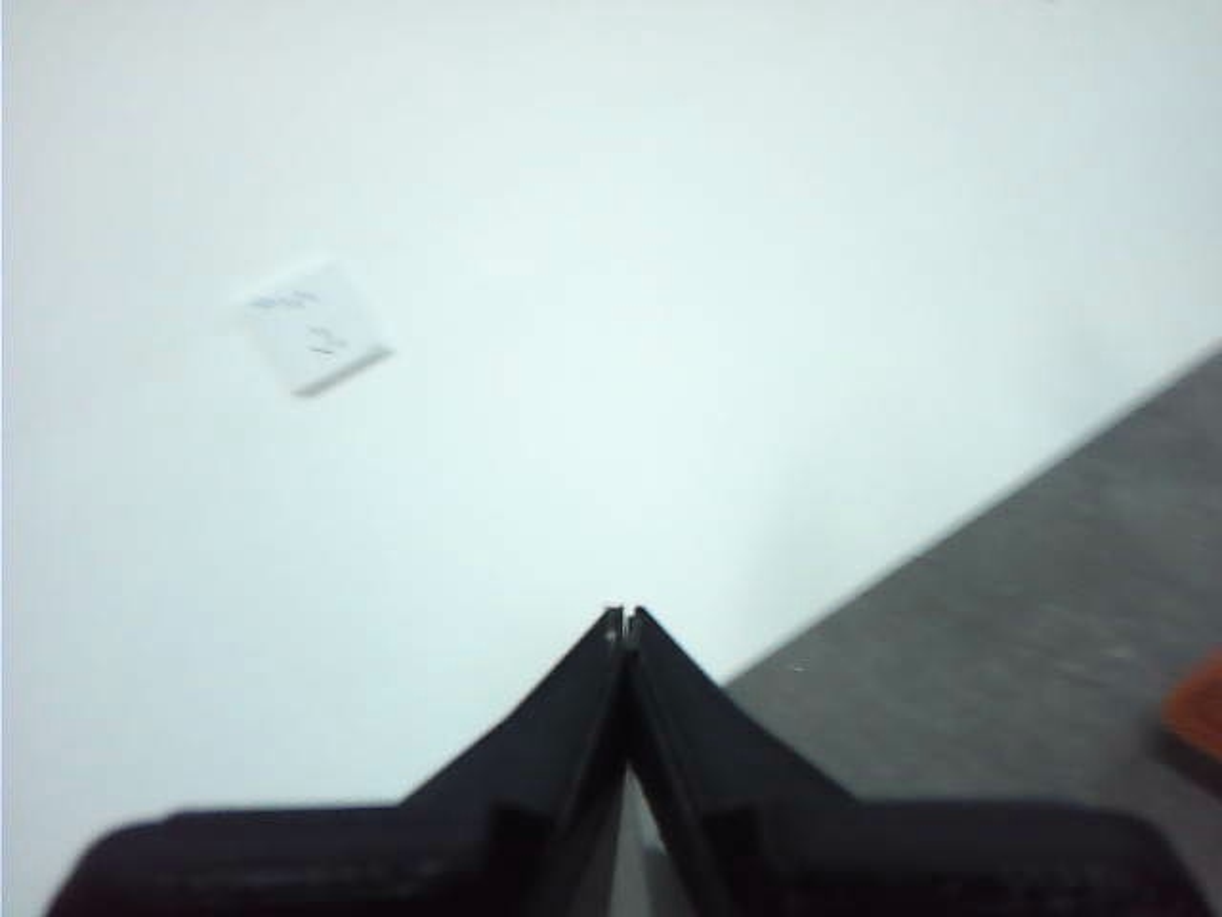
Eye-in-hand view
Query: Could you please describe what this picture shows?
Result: A black gripper is in front of a large, plain white surface with a small white square item on it, beside a grey area with part of an orange object at the right edge.
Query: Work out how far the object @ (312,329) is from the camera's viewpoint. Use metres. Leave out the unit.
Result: 0.734
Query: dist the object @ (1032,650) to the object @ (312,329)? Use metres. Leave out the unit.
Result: 0.675
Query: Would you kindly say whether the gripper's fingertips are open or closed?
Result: Closed, or very nearly so
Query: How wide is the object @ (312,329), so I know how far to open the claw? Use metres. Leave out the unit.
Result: 0.095
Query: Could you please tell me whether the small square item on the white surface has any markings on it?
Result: Yes, the small square item has some dark markings on it.
